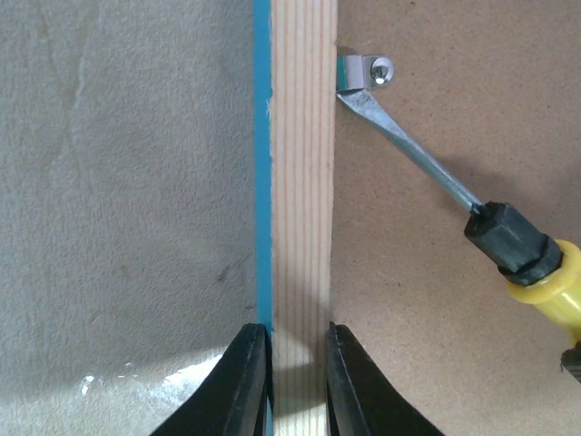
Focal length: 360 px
From where the picture was taken, the point at x=308, y=242 is about 79 mm away.
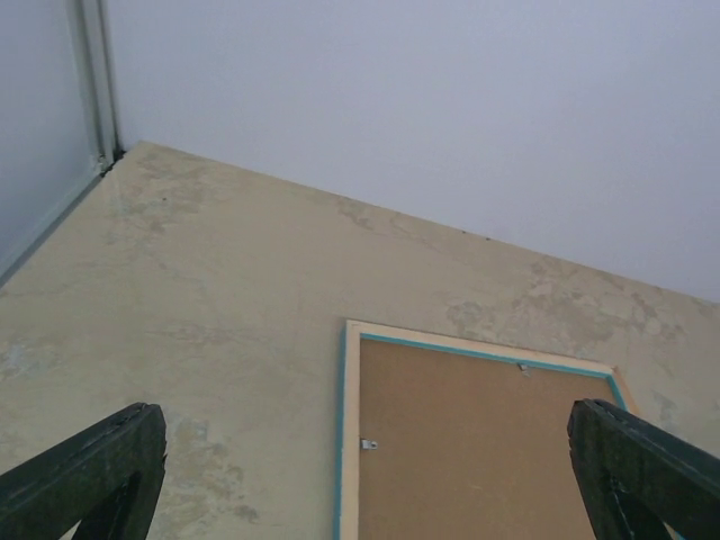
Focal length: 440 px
From where the picture was taken, the point at x=39, y=497 is about 61 mm away.
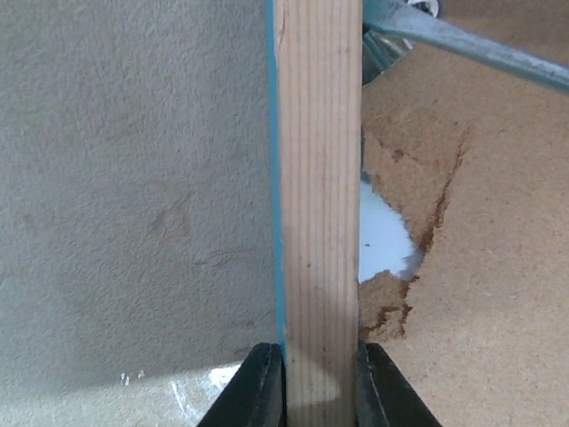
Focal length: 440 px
From where the picture was taken, the point at x=337, y=366 is about 83 mm away.
